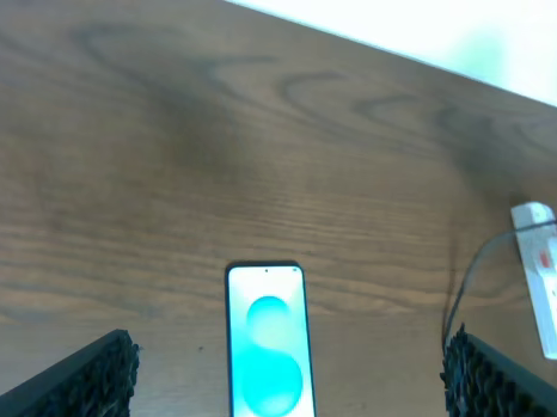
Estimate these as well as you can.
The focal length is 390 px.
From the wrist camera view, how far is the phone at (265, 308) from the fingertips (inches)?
10.2 in from the fingertips.

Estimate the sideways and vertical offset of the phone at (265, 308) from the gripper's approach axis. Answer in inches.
It's 1.0 in to the left and 6.2 in down.

